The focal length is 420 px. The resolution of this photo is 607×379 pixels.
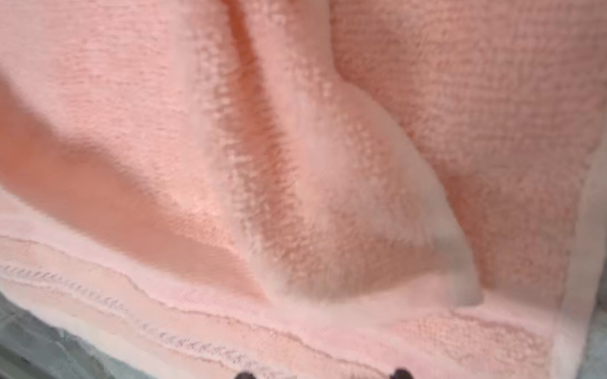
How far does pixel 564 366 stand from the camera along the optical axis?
11.0 centimetres

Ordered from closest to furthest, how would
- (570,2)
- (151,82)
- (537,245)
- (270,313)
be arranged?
(570,2) → (537,245) → (151,82) → (270,313)

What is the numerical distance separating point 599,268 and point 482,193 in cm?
3.0

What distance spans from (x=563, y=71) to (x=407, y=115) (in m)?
0.035

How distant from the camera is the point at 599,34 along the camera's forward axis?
0.255ft

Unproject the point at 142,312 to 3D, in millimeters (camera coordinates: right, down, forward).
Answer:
(-77, 55, 212)

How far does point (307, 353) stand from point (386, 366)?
32 millimetres

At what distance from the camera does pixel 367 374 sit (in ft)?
0.489

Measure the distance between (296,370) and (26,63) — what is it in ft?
0.480

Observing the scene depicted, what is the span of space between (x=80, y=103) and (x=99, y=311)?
13.0 centimetres

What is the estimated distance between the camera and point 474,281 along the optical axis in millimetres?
108

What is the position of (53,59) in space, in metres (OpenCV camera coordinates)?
(-0.083, -0.041, 0.143)

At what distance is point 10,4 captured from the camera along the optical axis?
14.6cm

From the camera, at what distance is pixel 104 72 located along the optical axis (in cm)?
13.1

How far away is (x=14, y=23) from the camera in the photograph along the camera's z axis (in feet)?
0.488

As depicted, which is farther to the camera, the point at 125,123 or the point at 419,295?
the point at 125,123

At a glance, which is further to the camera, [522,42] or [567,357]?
[567,357]

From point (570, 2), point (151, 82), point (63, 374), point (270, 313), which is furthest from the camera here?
point (63, 374)

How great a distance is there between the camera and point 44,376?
0.362m

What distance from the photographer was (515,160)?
96 millimetres

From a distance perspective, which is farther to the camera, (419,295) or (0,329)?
(0,329)

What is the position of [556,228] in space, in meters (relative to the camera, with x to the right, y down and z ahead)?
(0.060, 0.008, 0.097)

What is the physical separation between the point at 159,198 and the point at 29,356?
273mm
